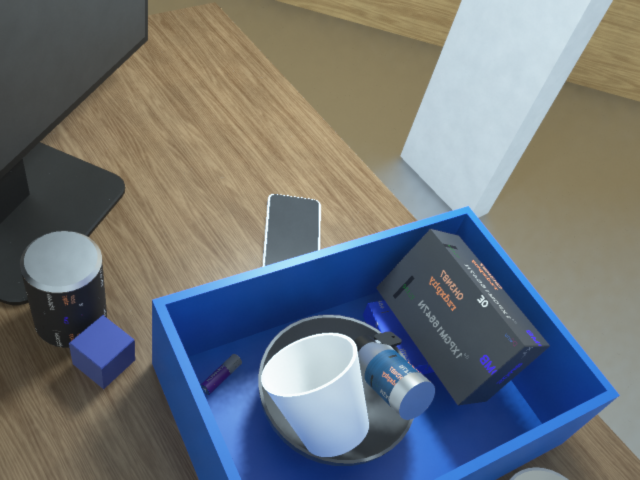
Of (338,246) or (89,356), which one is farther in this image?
(338,246)

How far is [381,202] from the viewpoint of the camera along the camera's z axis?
92.4 centimetres

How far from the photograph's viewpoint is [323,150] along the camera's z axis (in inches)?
38.10

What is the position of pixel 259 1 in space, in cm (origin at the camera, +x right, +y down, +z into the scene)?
(-25.5, -100.4, 278.9)

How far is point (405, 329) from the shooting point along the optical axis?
0.726 m

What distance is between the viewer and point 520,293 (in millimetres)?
723

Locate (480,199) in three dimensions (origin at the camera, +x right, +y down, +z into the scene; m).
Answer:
(0.509, -0.128, 2.101)

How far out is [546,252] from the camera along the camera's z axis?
2.180 metres

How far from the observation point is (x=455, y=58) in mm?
1969

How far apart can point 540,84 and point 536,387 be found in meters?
1.224

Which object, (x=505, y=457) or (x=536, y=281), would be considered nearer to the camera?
(x=505, y=457)

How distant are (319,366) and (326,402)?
80 mm

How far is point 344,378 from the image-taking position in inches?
22.34

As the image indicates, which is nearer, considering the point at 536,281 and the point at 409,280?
the point at 409,280

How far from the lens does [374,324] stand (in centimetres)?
76.4

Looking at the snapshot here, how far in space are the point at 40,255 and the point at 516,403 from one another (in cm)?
53.5

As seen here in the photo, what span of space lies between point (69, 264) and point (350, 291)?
315 mm
